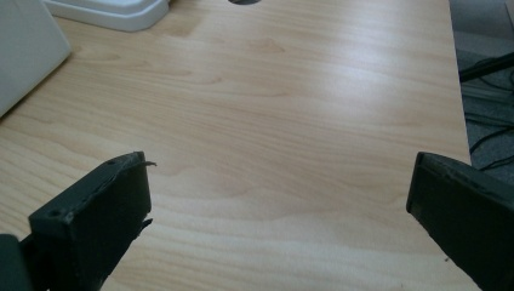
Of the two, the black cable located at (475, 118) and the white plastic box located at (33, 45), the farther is the black cable.
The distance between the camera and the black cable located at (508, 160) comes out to 35.9 inches.
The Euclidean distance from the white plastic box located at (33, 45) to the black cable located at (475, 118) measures 51.8 inches.
